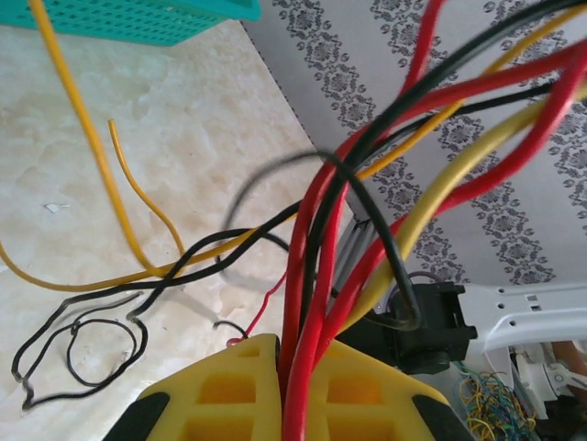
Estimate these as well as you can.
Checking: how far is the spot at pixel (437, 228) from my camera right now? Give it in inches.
26.6 in.
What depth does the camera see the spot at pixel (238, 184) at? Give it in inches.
16.3 in.
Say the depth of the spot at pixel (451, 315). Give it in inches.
14.4 in.
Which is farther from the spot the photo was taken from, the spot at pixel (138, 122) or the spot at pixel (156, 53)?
The spot at pixel (156, 53).
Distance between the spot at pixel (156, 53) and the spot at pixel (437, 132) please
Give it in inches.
17.8 in.
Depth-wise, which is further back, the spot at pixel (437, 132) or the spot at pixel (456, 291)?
The spot at pixel (437, 132).
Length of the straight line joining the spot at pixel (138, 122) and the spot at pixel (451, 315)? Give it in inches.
14.1 in.
